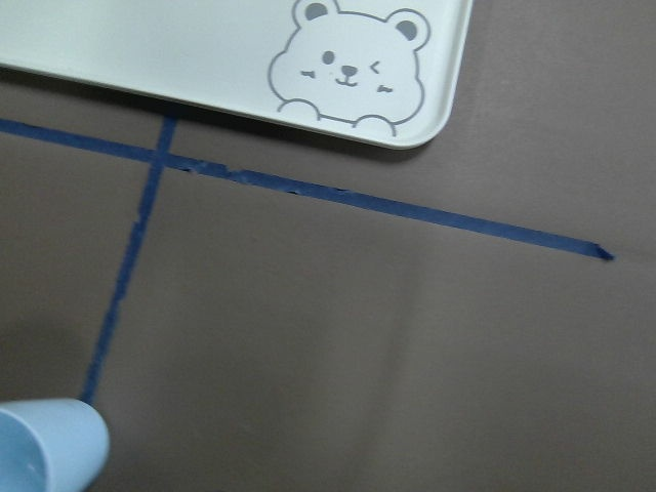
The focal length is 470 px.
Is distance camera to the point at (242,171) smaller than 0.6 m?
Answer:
yes
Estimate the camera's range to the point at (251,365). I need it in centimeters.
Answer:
Along the camera's viewing axis, the point at (251,365) is 31.4 cm out.
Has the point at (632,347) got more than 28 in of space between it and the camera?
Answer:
no
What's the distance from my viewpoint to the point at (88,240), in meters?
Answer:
Looking through the camera, the point at (88,240) is about 0.326 m away.
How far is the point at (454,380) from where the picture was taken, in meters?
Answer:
Seen from the camera, the point at (454,380) lies at a depth of 0.313 m.
